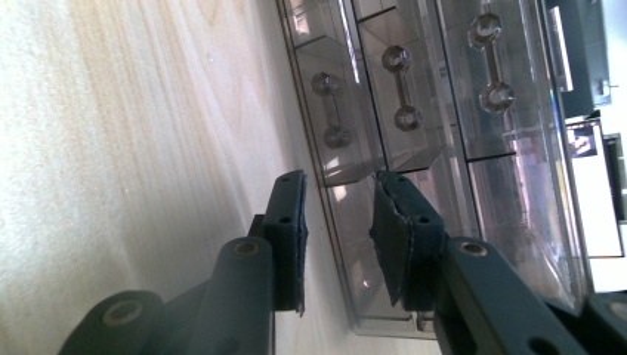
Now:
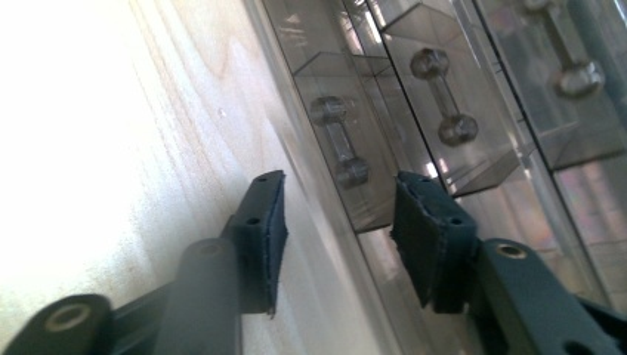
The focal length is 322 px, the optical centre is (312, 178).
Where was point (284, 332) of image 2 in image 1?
hidden
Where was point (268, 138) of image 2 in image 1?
[246, 93]
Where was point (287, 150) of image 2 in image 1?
[261, 108]
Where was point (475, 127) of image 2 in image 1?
[421, 119]
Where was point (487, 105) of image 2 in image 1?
[432, 102]
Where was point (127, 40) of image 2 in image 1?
out of view
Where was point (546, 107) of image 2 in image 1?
[473, 111]
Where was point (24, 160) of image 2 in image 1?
[20, 52]
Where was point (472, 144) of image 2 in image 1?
[417, 131]
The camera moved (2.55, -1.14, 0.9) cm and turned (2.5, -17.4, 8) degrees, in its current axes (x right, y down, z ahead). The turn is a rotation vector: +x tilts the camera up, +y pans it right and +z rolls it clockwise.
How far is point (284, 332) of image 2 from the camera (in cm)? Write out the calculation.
Same point in image 1: hidden, so can't triangulate
Estimated depth ≈ 10.0 cm
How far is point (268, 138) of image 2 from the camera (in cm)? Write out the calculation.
Same point in image 1: (246, 93)
Lens distortion: small
Without the rotation = (246, 93) rotated by (-2.5, 17.4, -8) degrees = (335, 112)
Disparity in x = 335 - 268 = 67 px
Pixels from centre = 335 - 312 = 23 px
Depth = (focal length * move right - pixels from centre * move ahead) / disparity = (322 * 2.55 - 23 * 0.9) / 67 = (821.1 - 20.7) / 67 = 800.4 / 67 = 11.9 cm
